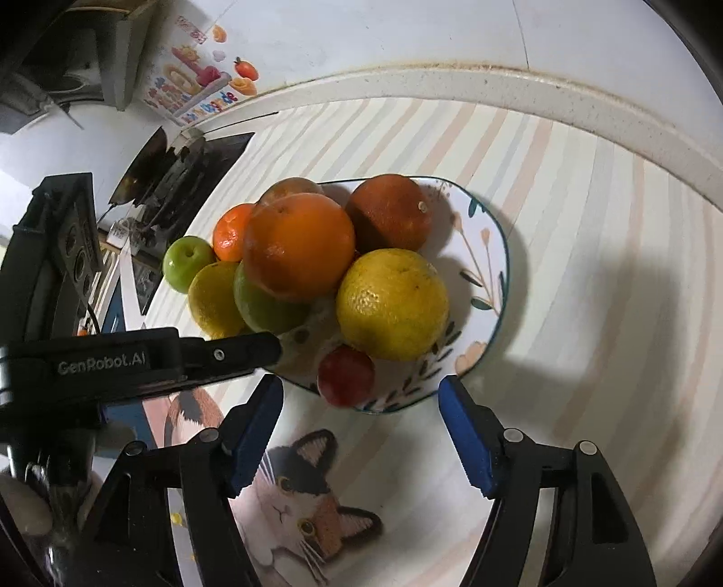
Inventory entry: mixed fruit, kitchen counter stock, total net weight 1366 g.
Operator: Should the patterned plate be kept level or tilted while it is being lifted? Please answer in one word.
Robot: Level
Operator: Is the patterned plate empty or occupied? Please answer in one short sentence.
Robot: The patterned plate is occupied by several pieces of fruit.
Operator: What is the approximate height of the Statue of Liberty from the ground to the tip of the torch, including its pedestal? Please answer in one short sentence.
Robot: The Statue of Liberty stands approximately 93 metres tall, including its pedestal.
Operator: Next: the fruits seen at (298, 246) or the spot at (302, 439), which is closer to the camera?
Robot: The fruits seen at (298, 246).
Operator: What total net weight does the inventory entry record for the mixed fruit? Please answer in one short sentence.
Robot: The recorded total net weight is 1366 g.
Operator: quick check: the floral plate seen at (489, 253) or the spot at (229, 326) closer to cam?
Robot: The floral plate seen at (489, 253).
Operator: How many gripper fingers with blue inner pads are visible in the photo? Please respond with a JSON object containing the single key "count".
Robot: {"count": 2}
